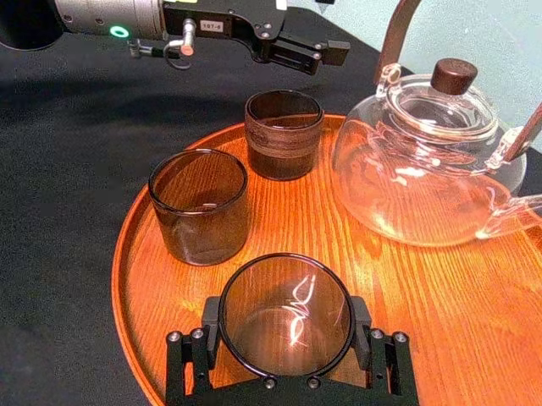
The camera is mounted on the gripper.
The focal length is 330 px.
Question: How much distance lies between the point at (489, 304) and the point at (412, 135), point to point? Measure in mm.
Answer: 131 mm

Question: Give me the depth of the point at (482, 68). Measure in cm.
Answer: 41.9 cm

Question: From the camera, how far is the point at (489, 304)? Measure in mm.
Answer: 232 mm

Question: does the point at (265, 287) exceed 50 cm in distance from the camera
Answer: no

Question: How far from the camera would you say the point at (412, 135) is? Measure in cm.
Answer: 23.4 cm

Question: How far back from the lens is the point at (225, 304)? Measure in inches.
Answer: 6.8 in

